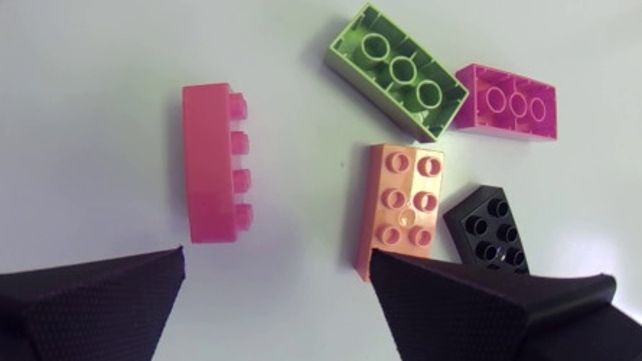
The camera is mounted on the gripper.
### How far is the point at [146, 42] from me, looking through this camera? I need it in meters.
0.142 meters

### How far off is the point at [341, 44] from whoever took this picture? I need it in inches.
5.7 inches

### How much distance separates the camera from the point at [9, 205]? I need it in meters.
0.135 meters

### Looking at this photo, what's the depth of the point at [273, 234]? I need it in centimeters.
15.6 centimeters

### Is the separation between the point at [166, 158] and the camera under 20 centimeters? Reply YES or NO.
YES

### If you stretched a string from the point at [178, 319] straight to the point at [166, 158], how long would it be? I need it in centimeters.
8.7 centimeters

